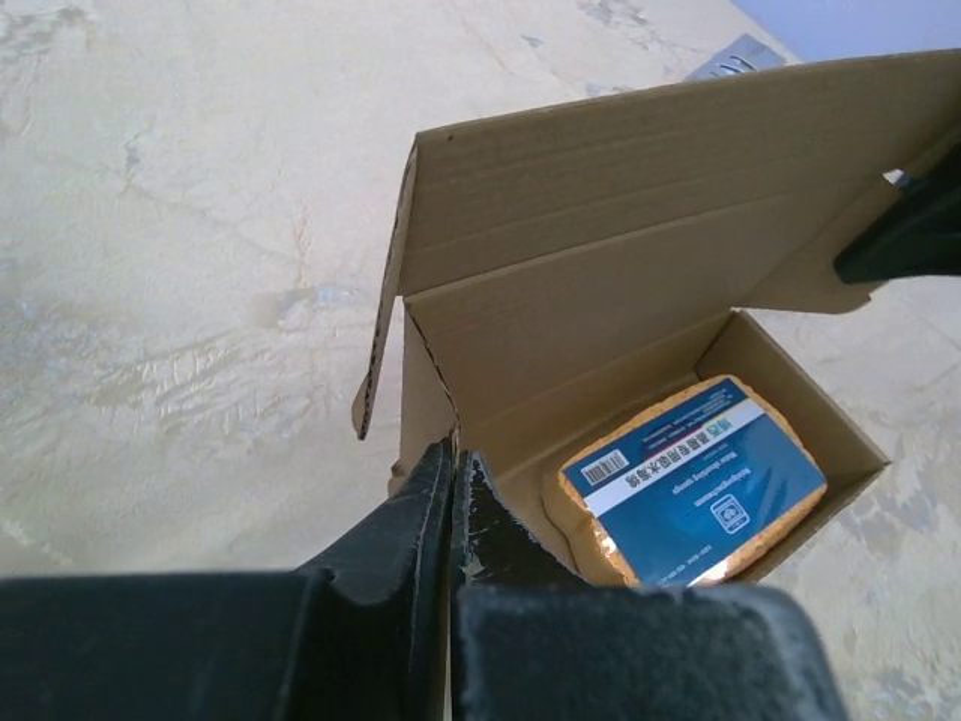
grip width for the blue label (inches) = 2
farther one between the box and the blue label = blue label
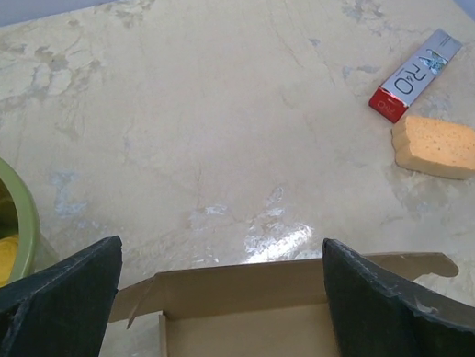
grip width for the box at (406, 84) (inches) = 2
